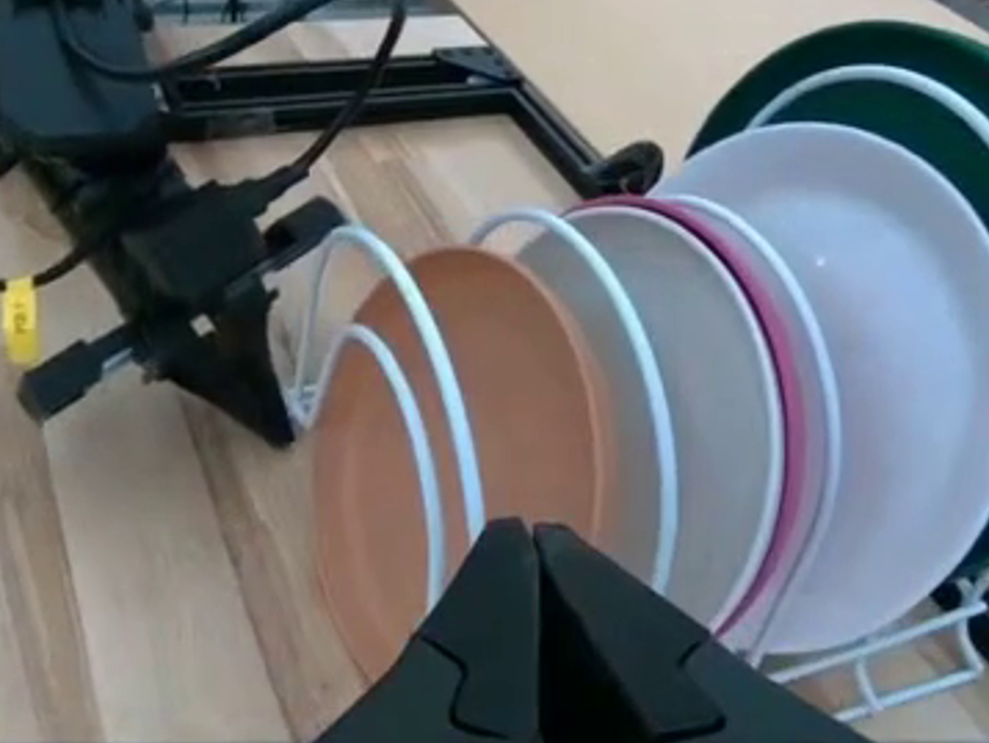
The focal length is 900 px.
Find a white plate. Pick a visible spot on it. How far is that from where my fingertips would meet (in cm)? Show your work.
Where the fingertips would meet: at (540, 566), depth ≈ 10.9 cm
White plate: at (874, 230), depth ≈ 33.4 cm
Forward = object depth − fingertip depth = 33.4 − 10.9 = 22.5 cm
Right of the fingertips ≈ 14.7 cm
Down from the fingertips ≈ -8.8 cm
Total distance = √(forward² + right² + down²) = √(22.5² + 14.7² + (-8.8)²) = 28.3 cm
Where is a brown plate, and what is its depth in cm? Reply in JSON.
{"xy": [517, 352], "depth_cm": 34.8}
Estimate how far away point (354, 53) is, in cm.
79.4
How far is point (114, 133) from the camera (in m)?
0.365
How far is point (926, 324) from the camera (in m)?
0.320
